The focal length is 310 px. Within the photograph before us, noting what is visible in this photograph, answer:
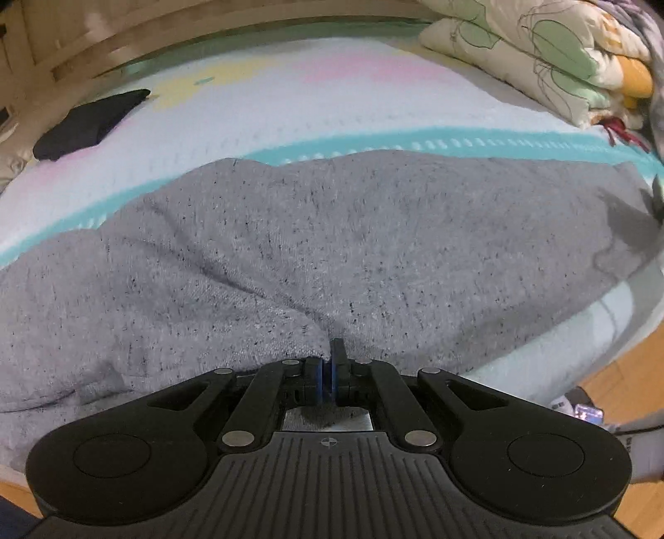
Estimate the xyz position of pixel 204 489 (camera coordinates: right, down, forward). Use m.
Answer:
(-0.022, 0.038, 0.045)

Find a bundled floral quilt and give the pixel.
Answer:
[539,54]

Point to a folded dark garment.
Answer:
(86,124)

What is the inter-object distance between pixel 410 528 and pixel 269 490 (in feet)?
0.08

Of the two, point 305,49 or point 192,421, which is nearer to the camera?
point 192,421

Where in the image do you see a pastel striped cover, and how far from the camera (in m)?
(290, 108), 0.432 m

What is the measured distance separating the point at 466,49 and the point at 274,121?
0.54 meters

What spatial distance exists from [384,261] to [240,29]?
4.304 ft

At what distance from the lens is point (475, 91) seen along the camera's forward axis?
47.5cm

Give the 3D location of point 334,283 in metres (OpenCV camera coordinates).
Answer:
(0.005, 0.000, 0.164)

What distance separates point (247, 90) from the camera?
0.51m

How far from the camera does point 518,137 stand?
36.6 cm

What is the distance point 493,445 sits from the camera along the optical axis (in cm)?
5.4

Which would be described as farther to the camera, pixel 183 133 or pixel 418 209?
pixel 183 133

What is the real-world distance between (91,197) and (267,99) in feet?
1.08

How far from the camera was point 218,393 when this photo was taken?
0.08 metres

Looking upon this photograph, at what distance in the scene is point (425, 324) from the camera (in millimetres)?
148

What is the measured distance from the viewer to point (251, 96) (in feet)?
1.59

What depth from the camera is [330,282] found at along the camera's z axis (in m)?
0.16

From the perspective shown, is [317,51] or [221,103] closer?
[221,103]
